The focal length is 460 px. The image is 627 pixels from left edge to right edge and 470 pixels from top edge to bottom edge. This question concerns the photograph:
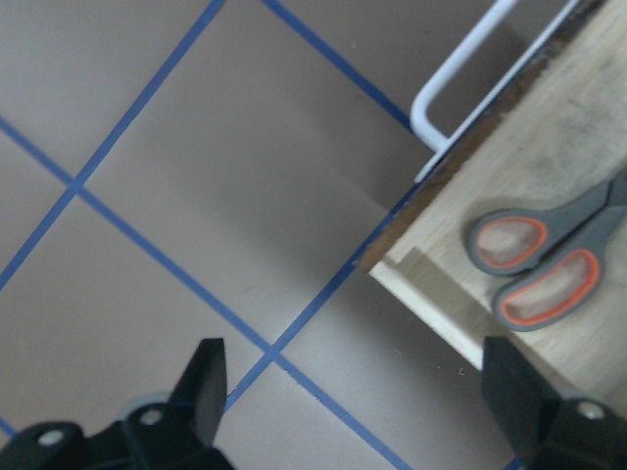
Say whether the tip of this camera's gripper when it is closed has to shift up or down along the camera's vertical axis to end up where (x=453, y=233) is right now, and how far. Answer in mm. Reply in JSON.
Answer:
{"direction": "up", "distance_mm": 39}

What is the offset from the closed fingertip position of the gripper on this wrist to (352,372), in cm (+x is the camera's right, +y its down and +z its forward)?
(1.5, 8.3, 24.3)

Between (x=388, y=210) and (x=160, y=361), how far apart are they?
24.2 cm

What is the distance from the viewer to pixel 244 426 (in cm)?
41.4

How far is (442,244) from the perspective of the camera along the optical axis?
0.34 metres

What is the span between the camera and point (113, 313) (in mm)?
402

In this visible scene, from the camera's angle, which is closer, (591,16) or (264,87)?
(591,16)

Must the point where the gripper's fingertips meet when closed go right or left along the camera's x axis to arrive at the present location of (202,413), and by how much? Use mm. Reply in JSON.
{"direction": "left", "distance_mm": 41}

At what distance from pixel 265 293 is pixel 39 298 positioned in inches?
7.93

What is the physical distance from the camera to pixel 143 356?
40.8 centimetres

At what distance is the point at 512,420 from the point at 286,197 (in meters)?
0.28

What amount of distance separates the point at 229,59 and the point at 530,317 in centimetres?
30.6

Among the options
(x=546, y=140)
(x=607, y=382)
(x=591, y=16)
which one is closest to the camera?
(x=591, y=16)

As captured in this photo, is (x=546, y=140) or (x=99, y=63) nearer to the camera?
(x=546, y=140)

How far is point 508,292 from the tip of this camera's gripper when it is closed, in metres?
0.21

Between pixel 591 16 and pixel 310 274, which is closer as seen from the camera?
pixel 591 16

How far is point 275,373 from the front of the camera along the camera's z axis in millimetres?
405

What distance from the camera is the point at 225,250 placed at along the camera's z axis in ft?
1.28

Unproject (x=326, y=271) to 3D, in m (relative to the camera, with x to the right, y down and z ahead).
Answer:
(0.004, 0.032, 0.390)

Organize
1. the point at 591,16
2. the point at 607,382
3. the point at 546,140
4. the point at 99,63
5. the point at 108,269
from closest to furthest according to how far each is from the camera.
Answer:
the point at 591,16 → the point at 546,140 → the point at 607,382 → the point at 99,63 → the point at 108,269

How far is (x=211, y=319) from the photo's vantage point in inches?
15.74

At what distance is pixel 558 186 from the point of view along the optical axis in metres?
0.32

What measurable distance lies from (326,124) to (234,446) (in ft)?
0.98

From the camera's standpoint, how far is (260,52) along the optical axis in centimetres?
36.5

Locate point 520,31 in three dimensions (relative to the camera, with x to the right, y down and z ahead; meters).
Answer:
(0.155, -0.158, 0.355)

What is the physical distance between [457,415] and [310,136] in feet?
0.90

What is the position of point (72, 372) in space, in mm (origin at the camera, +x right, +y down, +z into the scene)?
(-225, 125, 412)
